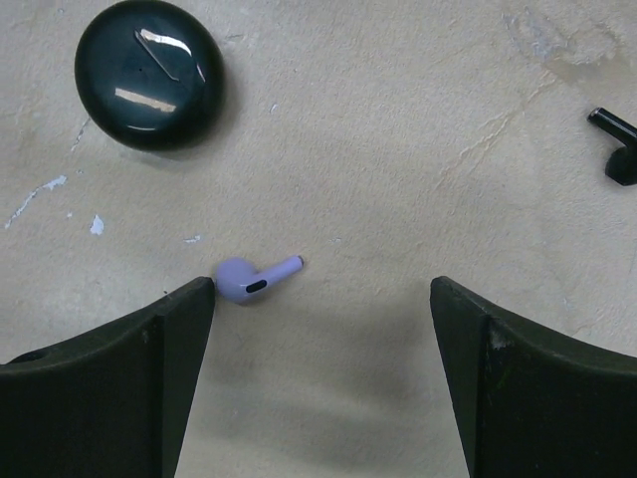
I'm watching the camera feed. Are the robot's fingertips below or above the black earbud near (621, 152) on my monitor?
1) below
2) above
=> 1) below
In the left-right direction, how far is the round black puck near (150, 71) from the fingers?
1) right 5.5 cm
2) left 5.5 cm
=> 2) left 5.5 cm
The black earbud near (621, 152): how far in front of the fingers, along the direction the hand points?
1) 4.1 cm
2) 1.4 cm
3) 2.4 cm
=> 1) 4.1 cm
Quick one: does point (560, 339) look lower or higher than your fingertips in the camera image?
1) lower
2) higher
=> 1) lower
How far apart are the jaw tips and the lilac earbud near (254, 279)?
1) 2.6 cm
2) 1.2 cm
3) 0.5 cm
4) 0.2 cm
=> 1) 2.6 cm
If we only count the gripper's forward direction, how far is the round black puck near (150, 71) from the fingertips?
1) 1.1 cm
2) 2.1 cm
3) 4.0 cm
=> 3) 4.0 cm
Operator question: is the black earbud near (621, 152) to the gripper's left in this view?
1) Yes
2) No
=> 2) No
